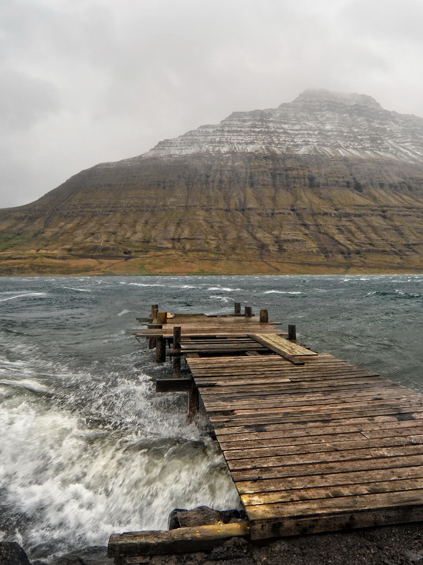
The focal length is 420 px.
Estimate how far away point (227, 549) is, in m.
3.939
